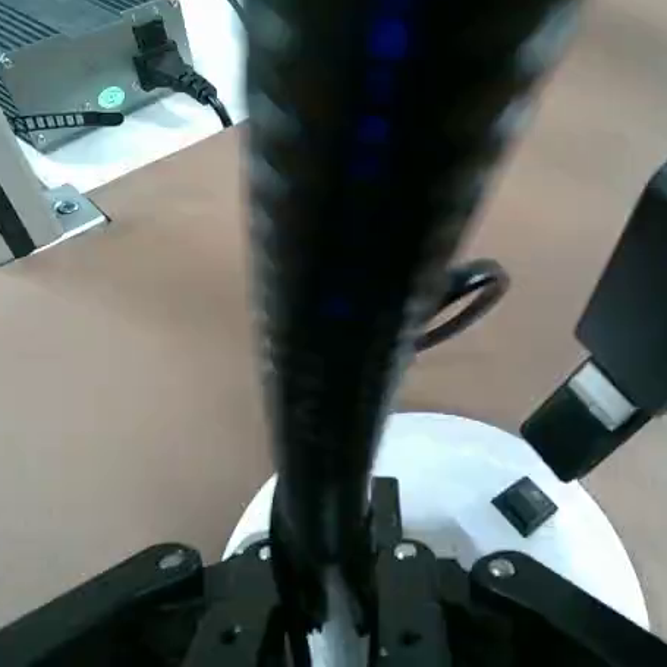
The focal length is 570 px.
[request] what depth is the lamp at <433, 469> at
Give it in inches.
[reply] 8.2 inches
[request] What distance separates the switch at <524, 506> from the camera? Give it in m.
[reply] 0.199 meters
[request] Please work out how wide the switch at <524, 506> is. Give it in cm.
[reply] 1.6 centimeters
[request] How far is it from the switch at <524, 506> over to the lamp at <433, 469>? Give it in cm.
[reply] 3.4 centimeters
